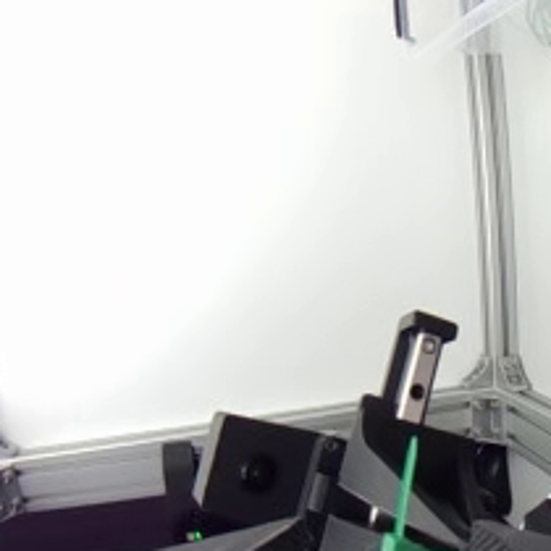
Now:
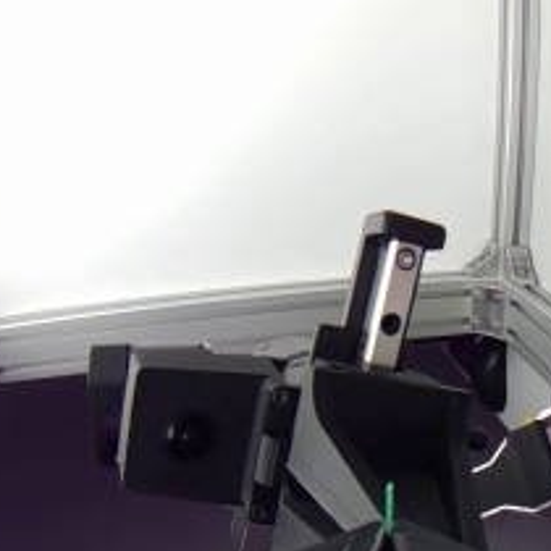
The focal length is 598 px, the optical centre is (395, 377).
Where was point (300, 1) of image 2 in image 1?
[293, 144]
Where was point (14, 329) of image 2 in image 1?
[39, 460]
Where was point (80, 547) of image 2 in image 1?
out of view
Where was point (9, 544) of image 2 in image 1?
out of view
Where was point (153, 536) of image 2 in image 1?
out of view
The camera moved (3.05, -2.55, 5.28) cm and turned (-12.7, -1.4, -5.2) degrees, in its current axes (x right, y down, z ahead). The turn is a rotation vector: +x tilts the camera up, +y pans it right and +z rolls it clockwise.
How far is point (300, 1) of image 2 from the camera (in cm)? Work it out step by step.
Same point in image 1: (293, 144)
Lens distortion: too large to triangulate
Estimated depth ≈ 59.5 cm
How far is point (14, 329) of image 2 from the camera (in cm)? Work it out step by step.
Same point in image 1: (39, 460)
Lens distortion: too large to triangulate
Estimated depth ≈ 63.2 cm
